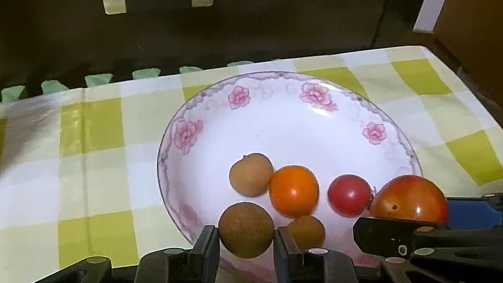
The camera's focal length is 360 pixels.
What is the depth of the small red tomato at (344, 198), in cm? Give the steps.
Physical size: about 2.9 cm
Endpoints: (333, 210), (364, 180)
Size in the image = sqrt((364 - 333)^2 + (210 - 180)^2) = 43 px
Distance from the camera = focal length * physical size / size in the image = 360 * 2.9 / 43 = 24.3 cm
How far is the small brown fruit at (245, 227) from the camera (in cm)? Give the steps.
Physical size: about 2.5 cm
Endpoints: (234, 204), (259, 255)
Size in the image = sqrt((259 - 234)^2 + (255 - 204)^2) = 57 px
Distance from the camera = focal length * physical size / size in the image = 360 * 2.5 / 57 = 15.8 cm
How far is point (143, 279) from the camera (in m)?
0.09
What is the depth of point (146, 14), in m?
0.28
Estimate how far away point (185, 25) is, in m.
0.30
